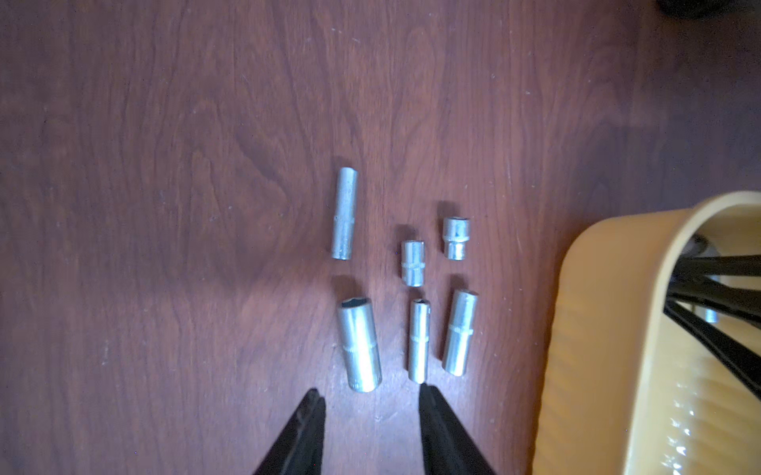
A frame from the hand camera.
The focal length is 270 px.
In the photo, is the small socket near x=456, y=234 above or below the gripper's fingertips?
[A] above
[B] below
[A] above
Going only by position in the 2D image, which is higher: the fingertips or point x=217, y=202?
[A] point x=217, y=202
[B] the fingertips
[A] point x=217, y=202
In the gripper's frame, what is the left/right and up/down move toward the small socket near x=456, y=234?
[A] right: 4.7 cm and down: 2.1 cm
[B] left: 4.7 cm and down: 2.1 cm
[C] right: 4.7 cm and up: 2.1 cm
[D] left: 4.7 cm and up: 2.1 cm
[C] right: 4.7 cm and up: 2.1 cm
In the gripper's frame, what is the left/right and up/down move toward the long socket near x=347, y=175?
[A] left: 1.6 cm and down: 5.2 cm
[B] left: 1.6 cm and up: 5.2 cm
[B] left: 1.6 cm and up: 5.2 cm
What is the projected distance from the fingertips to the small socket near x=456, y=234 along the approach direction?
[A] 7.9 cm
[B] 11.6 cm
[A] 7.9 cm
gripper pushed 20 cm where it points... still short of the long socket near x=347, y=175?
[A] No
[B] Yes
[A] No
